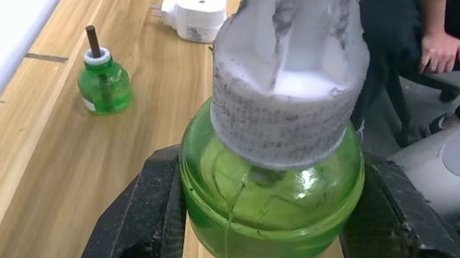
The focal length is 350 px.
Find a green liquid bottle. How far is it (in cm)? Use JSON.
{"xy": [264, 220], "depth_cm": 6.9}
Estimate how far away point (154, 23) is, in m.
0.412
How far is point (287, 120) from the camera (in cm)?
5.6
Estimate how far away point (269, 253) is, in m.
0.075
